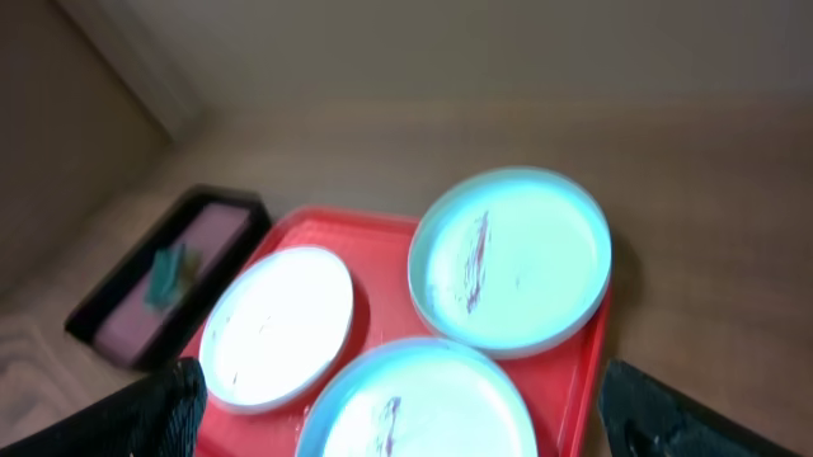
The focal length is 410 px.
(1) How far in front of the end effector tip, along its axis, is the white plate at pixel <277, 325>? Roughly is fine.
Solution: 29 centimeters
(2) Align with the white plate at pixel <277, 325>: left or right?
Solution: left
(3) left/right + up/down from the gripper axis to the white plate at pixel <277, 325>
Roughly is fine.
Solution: 14 centimeters to the left, then 22 centimeters down
